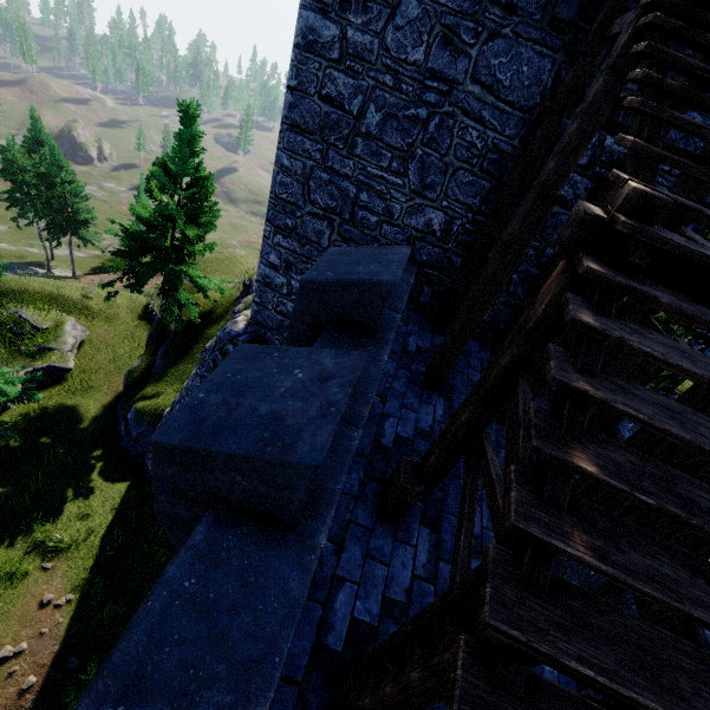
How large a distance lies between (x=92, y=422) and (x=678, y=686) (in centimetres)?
1942

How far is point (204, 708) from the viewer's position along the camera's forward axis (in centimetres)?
214

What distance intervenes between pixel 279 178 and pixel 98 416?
46.7 ft

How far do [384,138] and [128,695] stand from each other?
8.08 metres

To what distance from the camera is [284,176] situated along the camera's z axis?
824 cm

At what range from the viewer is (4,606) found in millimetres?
10331

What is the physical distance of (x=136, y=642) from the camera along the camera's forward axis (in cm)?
228

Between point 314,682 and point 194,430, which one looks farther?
point 314,682

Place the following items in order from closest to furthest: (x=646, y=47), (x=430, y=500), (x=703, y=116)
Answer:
(x=646, y=47)
(x=430, y=500)
(x=703, y=116)

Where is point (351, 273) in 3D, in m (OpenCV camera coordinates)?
(-0.05, -1.10, 5.14)

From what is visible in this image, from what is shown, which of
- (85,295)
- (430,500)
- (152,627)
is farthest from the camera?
(85,295)

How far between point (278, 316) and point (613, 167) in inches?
307

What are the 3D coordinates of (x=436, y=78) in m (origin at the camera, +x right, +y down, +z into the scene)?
(1.38, -4.67, 6.48)

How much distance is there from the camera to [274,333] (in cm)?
1066

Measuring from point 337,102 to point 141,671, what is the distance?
8291mm

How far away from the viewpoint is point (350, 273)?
5139 millimetres

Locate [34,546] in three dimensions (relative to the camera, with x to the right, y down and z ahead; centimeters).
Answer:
(-982, 588, 1165)

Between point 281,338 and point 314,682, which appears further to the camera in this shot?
point 281,338

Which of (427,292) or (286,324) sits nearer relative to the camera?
(427,292)

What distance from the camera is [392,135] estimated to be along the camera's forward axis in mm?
7135

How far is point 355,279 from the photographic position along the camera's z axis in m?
4.99

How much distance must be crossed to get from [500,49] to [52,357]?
66.4ft

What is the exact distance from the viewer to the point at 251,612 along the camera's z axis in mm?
2554
